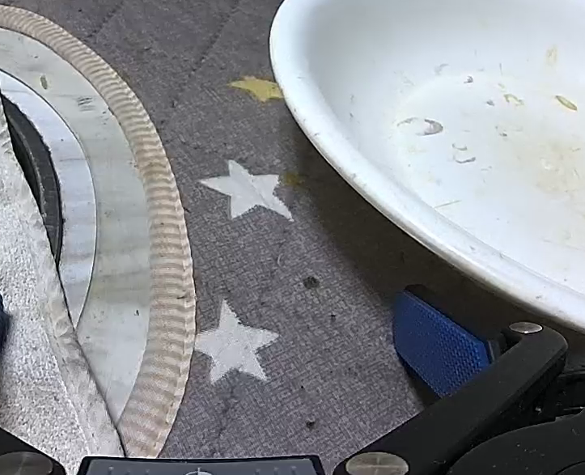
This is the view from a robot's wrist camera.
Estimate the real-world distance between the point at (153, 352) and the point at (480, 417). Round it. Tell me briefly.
Roughly 9 centimetres.
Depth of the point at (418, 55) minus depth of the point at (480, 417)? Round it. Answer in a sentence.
It's 18 centimetres deeper.
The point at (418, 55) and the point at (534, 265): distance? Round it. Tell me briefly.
Around 11 centimetres.
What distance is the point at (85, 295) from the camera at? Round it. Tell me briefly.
About 16 centimetres.
